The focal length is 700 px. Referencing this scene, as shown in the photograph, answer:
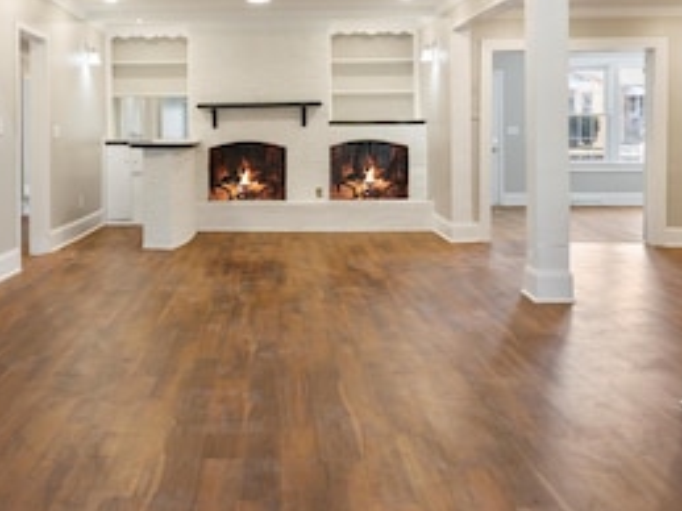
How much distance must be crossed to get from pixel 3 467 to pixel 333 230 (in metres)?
6.14

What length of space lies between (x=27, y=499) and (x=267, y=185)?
6.86 m

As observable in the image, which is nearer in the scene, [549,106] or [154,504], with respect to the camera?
[154,504]

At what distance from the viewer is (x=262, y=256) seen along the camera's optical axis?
6720 mm

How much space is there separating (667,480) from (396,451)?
0.87 m

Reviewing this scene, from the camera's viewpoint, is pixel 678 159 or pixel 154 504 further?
pixel 678 159

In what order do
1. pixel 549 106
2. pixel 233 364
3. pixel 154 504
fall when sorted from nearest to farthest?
pixel 154 504
pixel 233 364
pixel 549 106

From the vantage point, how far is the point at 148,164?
6.89 meters

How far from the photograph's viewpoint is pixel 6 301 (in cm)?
457

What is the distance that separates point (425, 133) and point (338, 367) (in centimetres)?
576

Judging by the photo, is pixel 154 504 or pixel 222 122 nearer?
pixel 154 504

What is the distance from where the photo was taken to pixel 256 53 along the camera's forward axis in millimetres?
8526

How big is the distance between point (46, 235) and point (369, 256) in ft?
10.2

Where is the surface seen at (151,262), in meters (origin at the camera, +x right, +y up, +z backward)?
(-1.75, -0.05, -6.24)

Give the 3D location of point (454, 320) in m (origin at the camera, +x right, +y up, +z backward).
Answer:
(0.64, -0.35, -4.60)

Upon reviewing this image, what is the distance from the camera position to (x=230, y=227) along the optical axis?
8.35m

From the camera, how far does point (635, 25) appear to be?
304 inches

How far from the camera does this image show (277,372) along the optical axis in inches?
138

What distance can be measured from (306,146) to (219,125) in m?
1.14

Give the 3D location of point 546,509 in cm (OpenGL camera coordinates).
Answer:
(59, -74, -243)

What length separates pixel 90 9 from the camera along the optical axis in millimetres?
7132

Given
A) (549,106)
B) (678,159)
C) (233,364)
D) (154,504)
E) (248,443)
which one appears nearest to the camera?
(154,504)

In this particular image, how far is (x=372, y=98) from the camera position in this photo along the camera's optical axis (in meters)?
9.05
